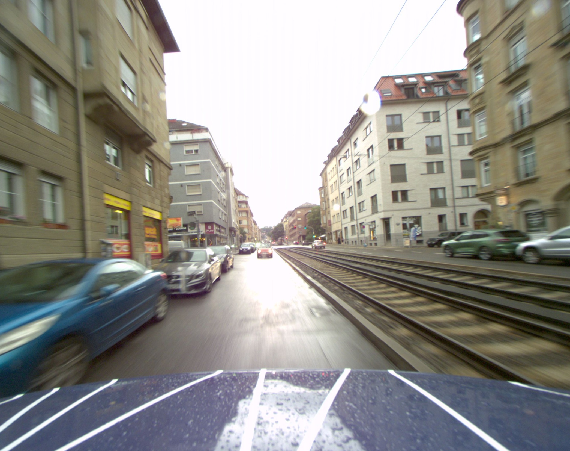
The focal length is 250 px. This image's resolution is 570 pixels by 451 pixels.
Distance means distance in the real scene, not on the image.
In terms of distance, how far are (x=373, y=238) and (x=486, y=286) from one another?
104ft

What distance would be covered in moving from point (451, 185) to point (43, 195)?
4118 centimetres

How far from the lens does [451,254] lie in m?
16.5

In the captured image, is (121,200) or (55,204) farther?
(121,200)

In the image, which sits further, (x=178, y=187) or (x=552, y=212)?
(x=178, y=187)

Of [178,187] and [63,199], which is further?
[178,187]

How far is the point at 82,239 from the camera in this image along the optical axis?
8490 mm

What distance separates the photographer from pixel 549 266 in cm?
1172

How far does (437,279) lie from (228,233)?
124ft

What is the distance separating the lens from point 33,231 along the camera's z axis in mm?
6728

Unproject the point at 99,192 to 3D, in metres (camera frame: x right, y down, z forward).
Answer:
(-7.77, -1.38, 9.87)

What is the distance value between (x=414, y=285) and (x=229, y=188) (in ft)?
138

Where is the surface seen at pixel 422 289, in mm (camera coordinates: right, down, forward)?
(3929, 1864, 7450)

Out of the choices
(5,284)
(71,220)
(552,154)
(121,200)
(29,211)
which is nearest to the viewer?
(5,284)

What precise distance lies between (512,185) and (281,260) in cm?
1646

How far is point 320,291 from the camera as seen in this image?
742 centimetres

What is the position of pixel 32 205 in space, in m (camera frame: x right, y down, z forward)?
(-7.48, -0.58, 6.79)

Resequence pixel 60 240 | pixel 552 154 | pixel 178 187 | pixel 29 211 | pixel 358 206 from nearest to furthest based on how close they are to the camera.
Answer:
pixel 29 211
pixel 60 240
pixel 552 154
pixel 178 187
pixel 358 206

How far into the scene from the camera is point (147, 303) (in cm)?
418

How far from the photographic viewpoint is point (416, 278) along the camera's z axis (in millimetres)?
9179

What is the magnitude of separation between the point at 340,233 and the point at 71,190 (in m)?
51.5

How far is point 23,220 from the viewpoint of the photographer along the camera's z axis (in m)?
6.54

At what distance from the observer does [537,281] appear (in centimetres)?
747
